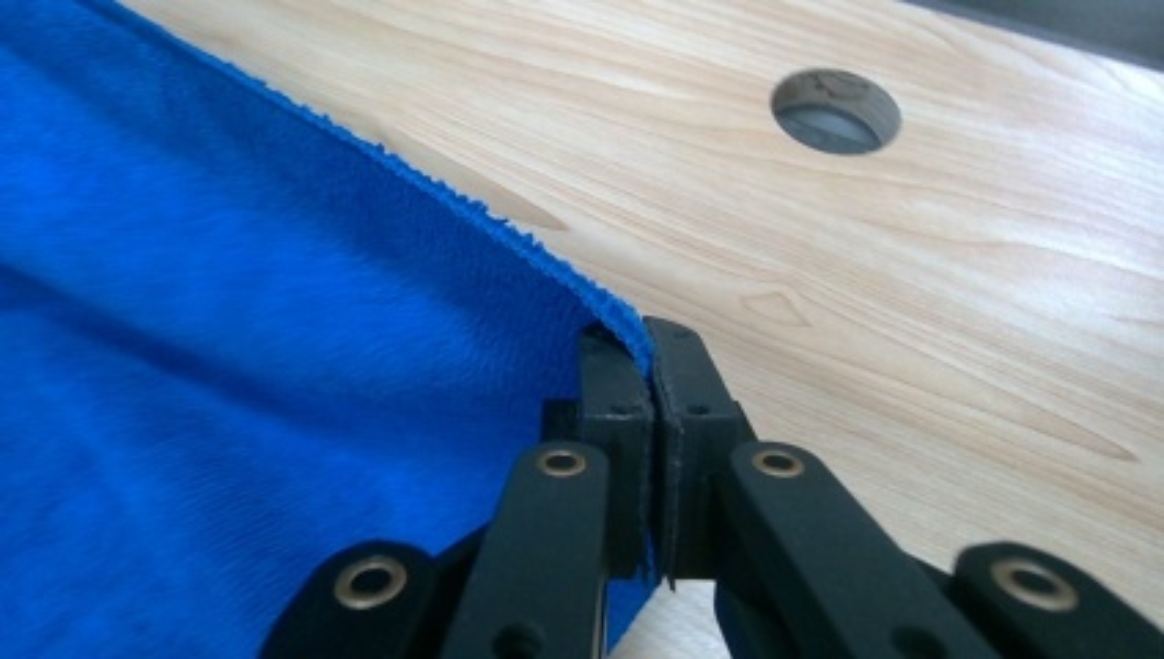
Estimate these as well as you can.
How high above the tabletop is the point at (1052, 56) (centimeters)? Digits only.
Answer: 0.0
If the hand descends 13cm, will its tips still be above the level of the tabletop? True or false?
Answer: False.
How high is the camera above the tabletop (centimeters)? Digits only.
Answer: 16.0
